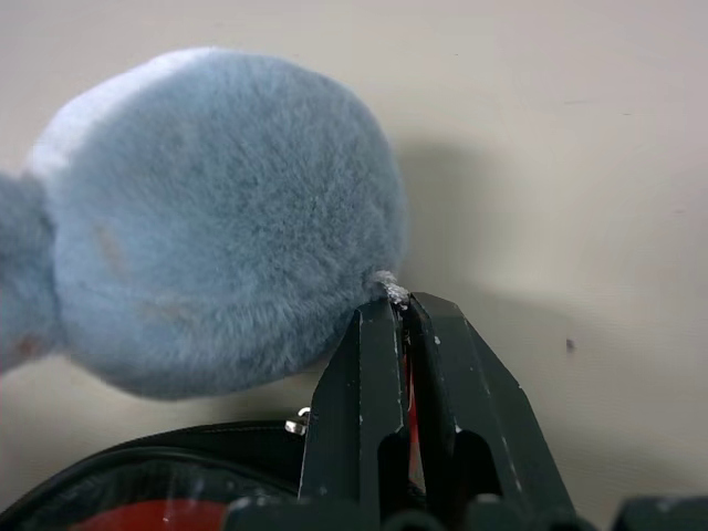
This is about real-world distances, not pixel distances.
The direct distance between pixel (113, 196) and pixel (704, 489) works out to 5 inches.
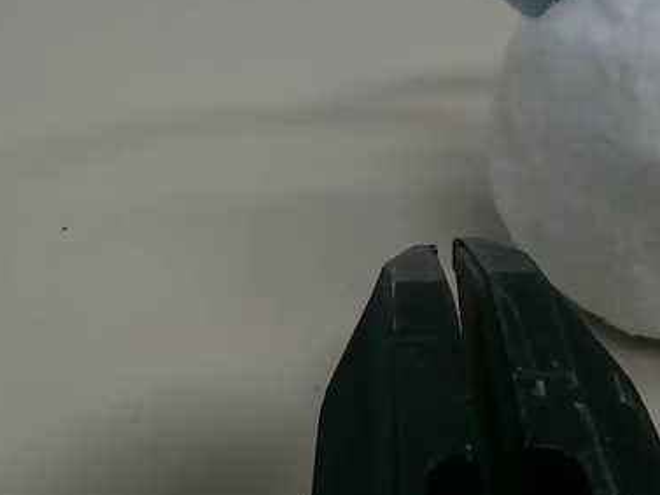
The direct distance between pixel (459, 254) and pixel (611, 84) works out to 2 inches.
